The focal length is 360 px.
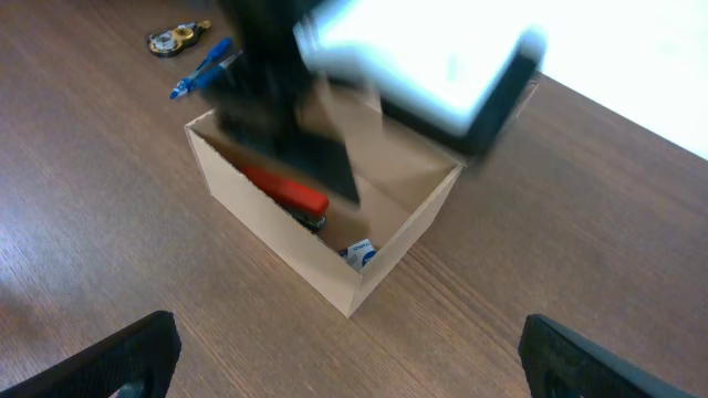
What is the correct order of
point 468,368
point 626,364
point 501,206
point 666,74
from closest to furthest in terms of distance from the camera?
1. point 626,364
2. point 468,368
3. point 501,206
4. point 666,74

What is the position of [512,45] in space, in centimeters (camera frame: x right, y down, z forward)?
(5.0, -4.7, 10.9)

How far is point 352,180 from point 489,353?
23.1 centimetres

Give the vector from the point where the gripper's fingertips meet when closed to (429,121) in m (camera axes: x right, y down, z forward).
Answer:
(0.025, -0.059, 0.018)

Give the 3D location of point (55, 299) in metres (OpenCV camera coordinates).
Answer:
(-0.253, 0.087, 0.305)

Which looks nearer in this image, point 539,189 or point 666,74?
point 539,189

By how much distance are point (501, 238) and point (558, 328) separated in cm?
32.1

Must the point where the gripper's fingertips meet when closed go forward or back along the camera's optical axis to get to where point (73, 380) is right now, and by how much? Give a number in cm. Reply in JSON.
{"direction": "back", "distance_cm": 3.4}

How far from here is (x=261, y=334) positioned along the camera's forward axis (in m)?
0.305

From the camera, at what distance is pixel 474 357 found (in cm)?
31.0

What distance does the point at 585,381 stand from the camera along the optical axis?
70 millimetres

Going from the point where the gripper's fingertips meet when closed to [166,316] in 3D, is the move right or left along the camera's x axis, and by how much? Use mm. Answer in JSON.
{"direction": "left", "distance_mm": 46}

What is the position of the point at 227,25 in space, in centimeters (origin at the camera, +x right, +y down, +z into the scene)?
(-18.8, -26.3, 54.4)

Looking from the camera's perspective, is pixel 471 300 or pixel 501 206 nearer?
pixel 471 300

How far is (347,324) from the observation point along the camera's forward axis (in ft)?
1.039

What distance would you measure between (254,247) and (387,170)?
0.504 ft

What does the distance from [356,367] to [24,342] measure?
26.7 centimetres

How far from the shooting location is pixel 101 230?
1.127 feet

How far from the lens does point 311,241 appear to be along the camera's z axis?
0.867 ft

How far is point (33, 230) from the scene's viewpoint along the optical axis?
0.337 meters

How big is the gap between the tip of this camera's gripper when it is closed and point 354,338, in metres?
0.232

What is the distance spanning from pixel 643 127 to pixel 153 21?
2.412 feet

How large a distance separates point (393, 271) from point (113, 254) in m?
0.263

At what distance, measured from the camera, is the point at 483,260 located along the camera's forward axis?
36.5 cm

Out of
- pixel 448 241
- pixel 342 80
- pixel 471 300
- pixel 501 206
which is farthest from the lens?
pixel 501 206

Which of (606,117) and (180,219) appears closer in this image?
(180,219)

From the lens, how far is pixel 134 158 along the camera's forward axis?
1.290ft
